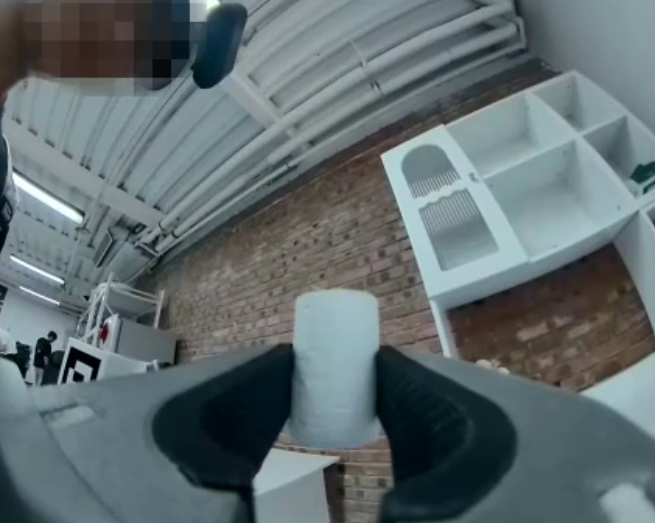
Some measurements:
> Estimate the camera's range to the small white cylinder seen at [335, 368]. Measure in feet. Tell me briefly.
It's about 0.4ft away.
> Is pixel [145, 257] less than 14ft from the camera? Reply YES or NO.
YES.
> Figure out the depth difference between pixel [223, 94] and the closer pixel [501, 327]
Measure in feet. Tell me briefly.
Roughly 2.3ft.
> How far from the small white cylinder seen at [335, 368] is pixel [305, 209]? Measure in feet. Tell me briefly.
~5.3ft
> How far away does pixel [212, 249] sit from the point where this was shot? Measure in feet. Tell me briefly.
The depth is 7.4ft.
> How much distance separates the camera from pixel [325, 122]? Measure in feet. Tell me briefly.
Depth: 4.6ft.
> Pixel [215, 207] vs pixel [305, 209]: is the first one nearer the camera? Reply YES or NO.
NO.
